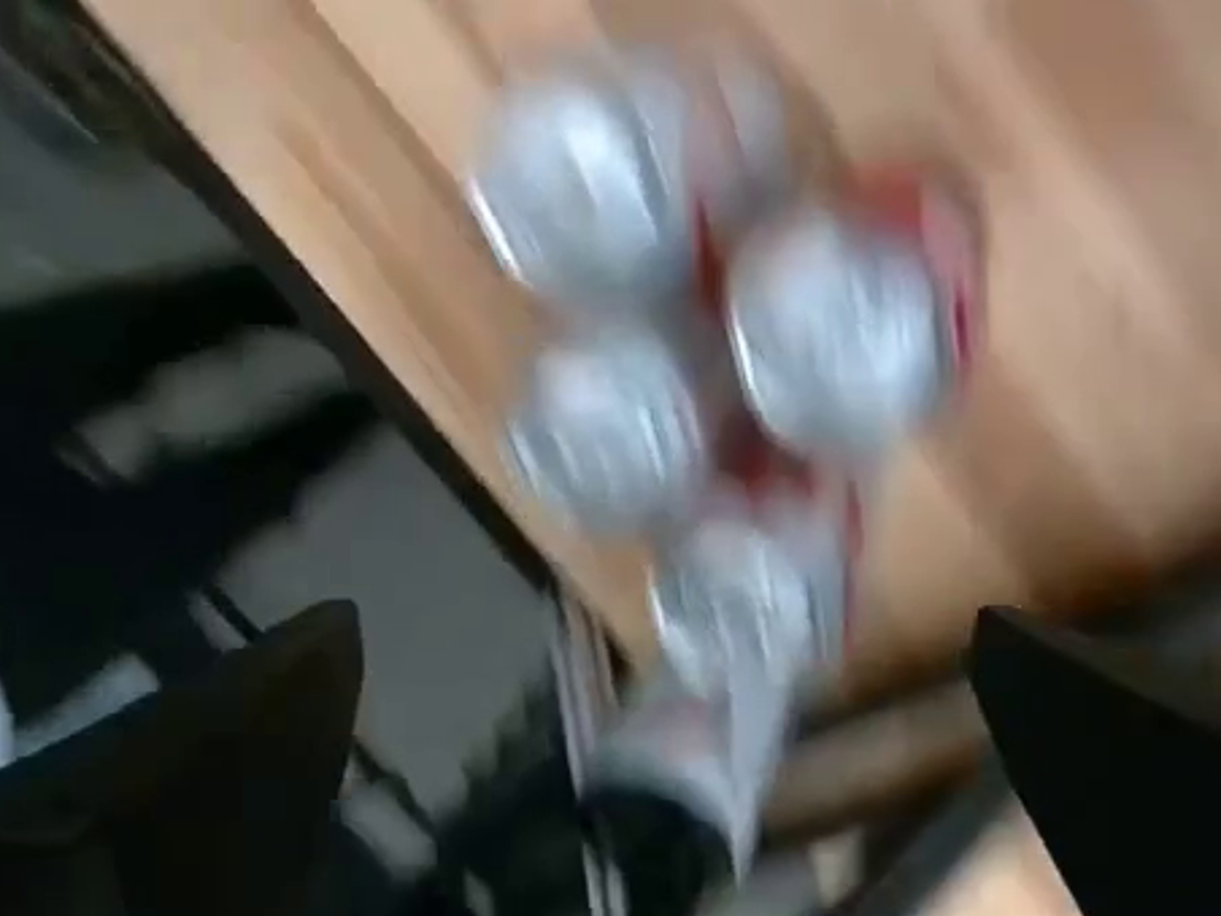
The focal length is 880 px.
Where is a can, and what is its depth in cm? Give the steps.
Pixel: (617, 422)
Opposite edges: (509, 426), (722, 426)
Apparent span = 722 - 509 = 213 px
True span ≈ 6.3 cm
Depth = focal length · true span / apparent span = 880 · 6.3 / 213 = 26.0 cm
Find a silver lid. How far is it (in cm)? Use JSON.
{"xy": [833, 293], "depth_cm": 21.0}
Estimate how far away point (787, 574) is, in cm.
25.5
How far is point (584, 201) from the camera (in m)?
0.223
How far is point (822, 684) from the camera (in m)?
0.416
